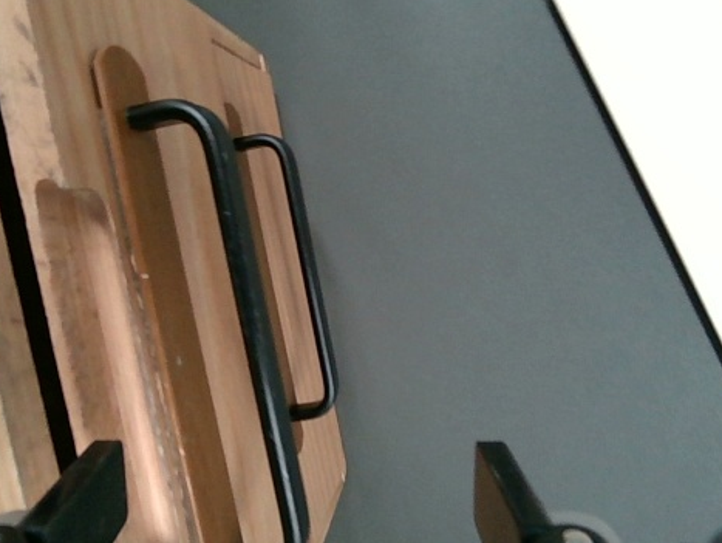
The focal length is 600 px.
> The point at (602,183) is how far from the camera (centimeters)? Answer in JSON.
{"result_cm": 43.0}
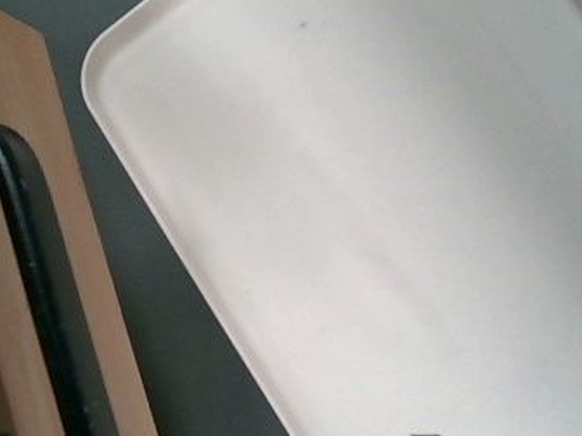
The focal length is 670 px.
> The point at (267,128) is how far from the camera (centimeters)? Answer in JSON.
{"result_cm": 40.0}
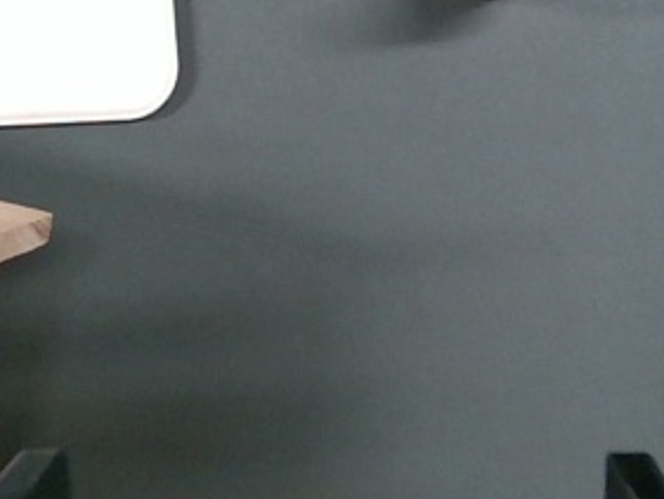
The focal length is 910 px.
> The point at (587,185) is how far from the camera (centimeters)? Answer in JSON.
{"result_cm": 58.0}
